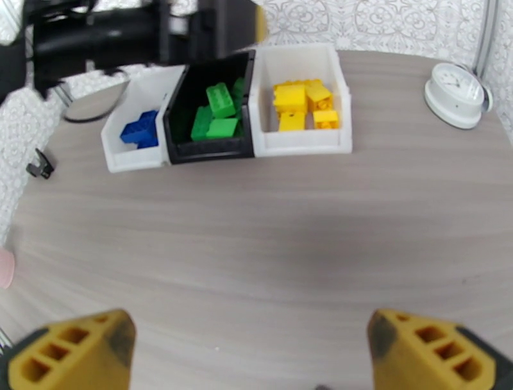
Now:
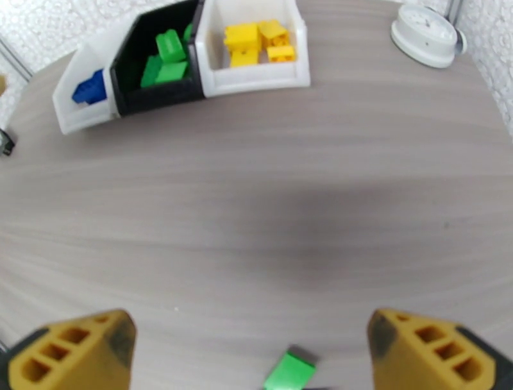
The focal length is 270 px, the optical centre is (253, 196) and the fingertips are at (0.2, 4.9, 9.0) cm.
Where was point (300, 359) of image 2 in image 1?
out of view
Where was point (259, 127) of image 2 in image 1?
[303, 189]
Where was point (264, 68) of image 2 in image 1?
[311, 134]
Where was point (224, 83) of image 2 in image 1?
[273, 146]
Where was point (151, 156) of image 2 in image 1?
[200, 207]
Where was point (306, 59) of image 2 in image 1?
[349, 126]
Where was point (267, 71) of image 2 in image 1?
[313, 137]
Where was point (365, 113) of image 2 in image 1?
[400, 179]
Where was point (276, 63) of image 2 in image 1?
[322, 130]
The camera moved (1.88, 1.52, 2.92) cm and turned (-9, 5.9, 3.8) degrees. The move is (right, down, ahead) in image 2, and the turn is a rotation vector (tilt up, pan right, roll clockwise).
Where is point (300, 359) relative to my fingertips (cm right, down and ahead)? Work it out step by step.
Same point in image 1: out of view, so can't triangulate
Estimated depth ≈ 19.6 cm
Right of the camera ≈ 4.0 cm
Down from the camera ≈ 14.1 cm
Offset = (right, down, depth) - fingertips = (4.0, 14.1, 19.6) - (0.2, 4.9, 9.0) = (3.8, 9.2, 10.6) cm
Would closing now pinch that exact spot? no
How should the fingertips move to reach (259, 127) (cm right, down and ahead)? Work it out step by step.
Same point in image 1: (303, 189)
Lens distortion: small, but the parallax is too slight for a reliable depth
Estimated depth ≈ 29.2 cm
Right of the camera ≈ 0.6 cm
Down from the camera ≈ -7.7 cm
Offset = (right, down, depth) - fingertips = (0.6, -7.7, 29.2) - (0.2, 4.9, 9.0) = (0.4, -12.6, 20.2) cm
Would closing now pinch that exact spot? no
